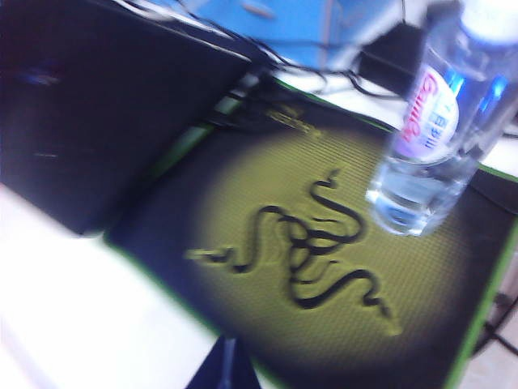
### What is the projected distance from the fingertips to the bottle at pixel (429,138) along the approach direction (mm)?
133mm

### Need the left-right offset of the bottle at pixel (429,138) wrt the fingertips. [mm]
99mm right

